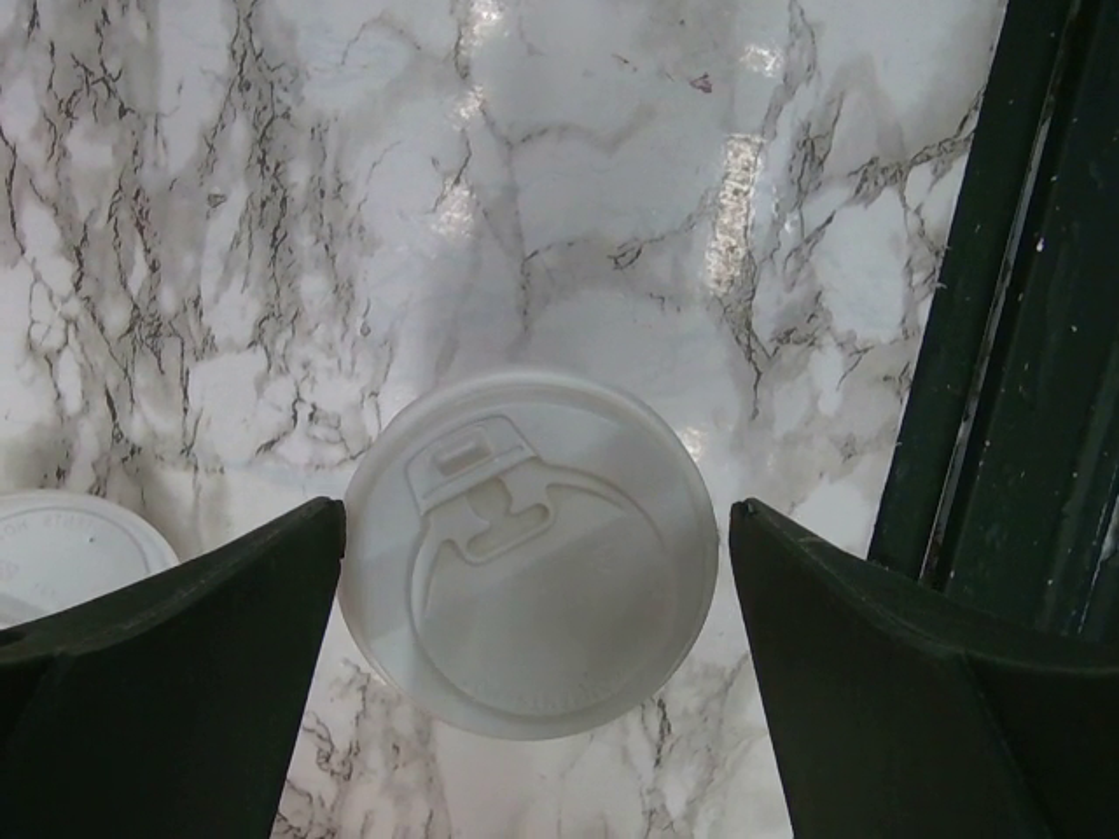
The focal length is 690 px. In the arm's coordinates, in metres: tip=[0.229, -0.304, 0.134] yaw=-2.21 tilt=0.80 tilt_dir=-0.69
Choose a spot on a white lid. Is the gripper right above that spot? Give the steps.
White lid: pixel (530, 568)
Going straight down, the gripper lands at: (534, 513)
Gap right in the picture ≈ -0.002 m
Gap up in the picture ≈ -0.013 m
Picture right, in the arm's axes = (cos(yaw), sin(yaw)) = (cos(-2.21), sin(-2.21)) = (-0.597, -0.803)
Picture up, in the arm's axes = (-sin(yaw), cos(yaw)) = (0.803, -0.597)
Move = gap right · picture right + gap up · picture up = -0.002 · (-0.597, -0.803) + (-0.013) · (0.803, -0.597) = (-0.009, 0.009) m
Goal = tip + move = (0.229, -0.304) + (-0.009, 0.009) = (0.220, -0.295) m
Length of the move = √((-0.009)² + 0.009²) = 0.013 m
Lined up (within 0.02 m)? 0.013 < 0.02, so yes
